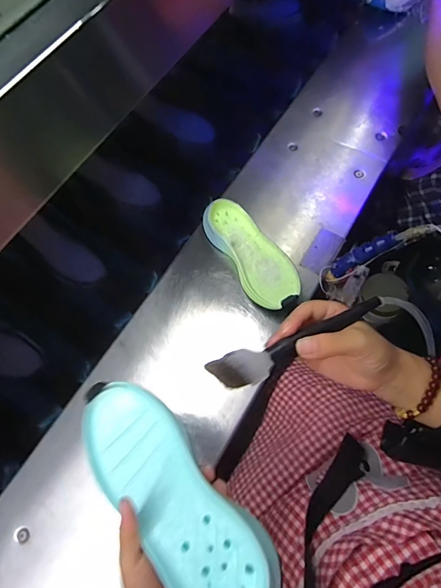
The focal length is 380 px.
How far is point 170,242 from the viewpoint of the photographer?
767mm

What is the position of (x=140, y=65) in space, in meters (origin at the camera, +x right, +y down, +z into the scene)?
(-0.154, -0.441, 0.706)

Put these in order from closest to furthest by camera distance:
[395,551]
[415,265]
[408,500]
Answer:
[395,551]
[408,500]
[415,265]

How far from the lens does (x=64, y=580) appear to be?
1.725 ft

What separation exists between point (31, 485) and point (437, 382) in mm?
557

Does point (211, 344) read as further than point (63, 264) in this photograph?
No

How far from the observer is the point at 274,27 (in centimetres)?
92.2

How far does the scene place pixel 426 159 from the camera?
848 millimetres

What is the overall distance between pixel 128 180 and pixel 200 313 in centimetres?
33.0

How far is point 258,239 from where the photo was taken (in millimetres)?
650

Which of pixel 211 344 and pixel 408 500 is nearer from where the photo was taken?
pixel 408 500

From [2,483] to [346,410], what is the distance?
0.540 m

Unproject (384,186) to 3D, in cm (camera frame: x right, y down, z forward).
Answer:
(45.6, -30.2, 102.5)

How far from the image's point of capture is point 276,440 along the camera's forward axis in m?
0.594

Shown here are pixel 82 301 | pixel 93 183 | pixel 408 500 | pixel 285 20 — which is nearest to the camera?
pixel 408 500

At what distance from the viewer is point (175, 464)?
1.141ft

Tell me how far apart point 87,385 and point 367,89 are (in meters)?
0.835

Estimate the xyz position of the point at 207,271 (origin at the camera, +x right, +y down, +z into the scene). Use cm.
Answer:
(-2.2, -3.9, 65.2)

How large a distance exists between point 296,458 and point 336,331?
0.300 metres

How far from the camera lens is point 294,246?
2.168 ft

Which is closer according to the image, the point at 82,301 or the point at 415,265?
the point at 82,301

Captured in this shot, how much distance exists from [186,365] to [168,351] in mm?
38

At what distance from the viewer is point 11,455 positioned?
2.054 feet
